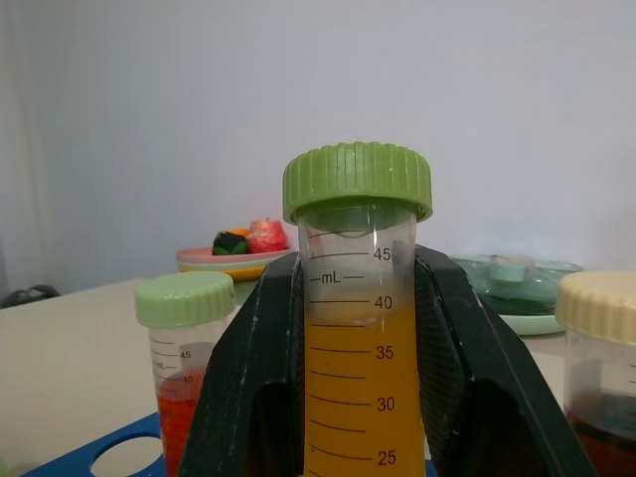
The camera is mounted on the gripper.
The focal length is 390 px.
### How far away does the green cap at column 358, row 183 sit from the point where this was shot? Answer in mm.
76mm

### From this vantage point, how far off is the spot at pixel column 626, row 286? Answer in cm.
11.0cm

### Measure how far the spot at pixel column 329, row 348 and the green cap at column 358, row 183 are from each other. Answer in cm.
3.5cm

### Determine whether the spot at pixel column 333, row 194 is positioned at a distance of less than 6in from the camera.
Yes

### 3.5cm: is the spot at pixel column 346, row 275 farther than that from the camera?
Yes

